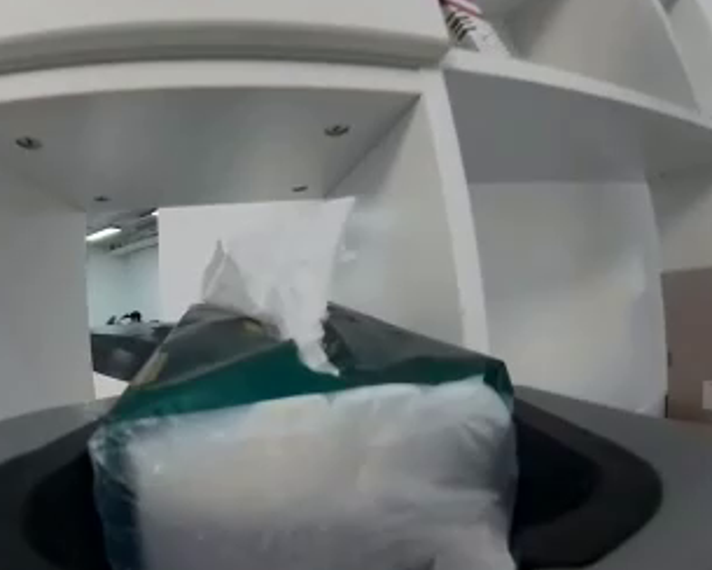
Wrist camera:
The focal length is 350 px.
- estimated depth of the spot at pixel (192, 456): 7.2 cm.
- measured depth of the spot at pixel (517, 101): 22.1 cm.
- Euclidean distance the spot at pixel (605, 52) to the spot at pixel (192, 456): 61.6 cm.
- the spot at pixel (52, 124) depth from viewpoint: 12.8 cm.
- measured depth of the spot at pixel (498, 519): 9.9 cm.
